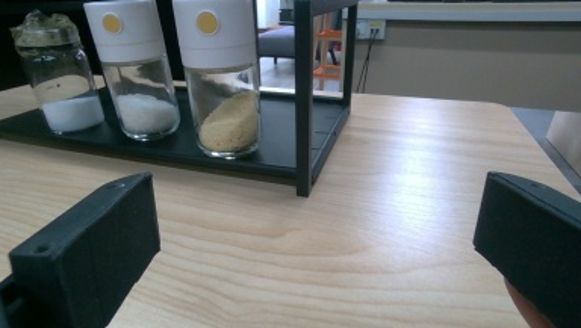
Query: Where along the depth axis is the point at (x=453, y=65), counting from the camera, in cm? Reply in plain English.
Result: The distance between the lens and the point at (x=453, y=65) is 147.0cm.
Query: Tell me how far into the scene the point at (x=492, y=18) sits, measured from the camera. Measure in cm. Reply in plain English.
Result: Measured from the camera, the point at (x=492, y=18) is 133.3cm away.
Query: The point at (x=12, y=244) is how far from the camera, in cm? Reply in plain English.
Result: From the lens, the point at (x=12, y=244) is about 21.6cm away.
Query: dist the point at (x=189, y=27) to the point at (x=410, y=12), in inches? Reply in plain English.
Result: From the point at (x=189, y=27) to the point at (x=410, y=12) it is 56.7in.
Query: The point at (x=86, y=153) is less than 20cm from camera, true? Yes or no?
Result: No
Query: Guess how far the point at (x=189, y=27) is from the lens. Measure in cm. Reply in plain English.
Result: The distance from the camera to the point at (x=189, y=27) is 23.3cm.
